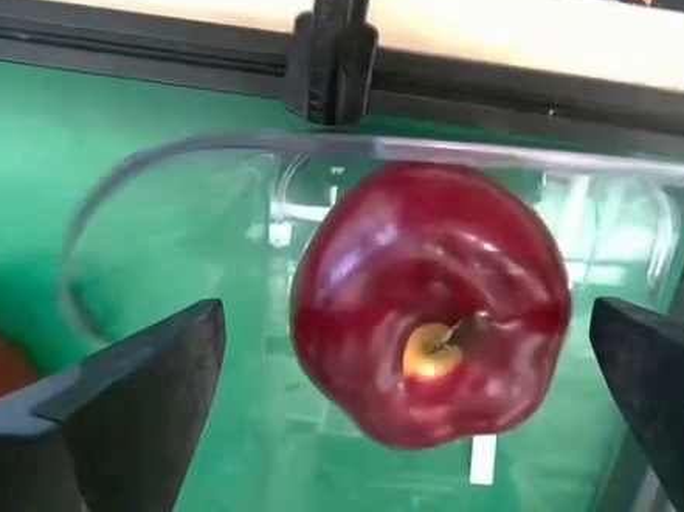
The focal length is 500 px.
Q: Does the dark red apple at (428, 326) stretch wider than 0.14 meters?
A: No.
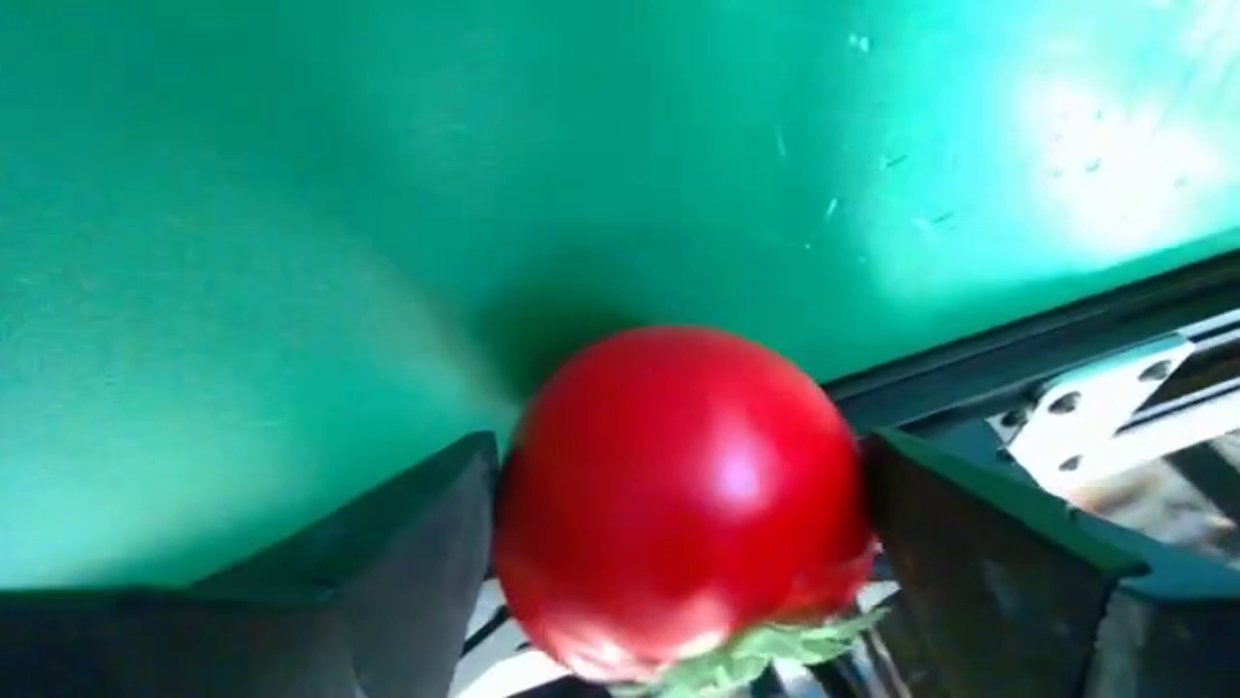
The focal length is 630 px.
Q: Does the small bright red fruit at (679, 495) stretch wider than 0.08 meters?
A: No.
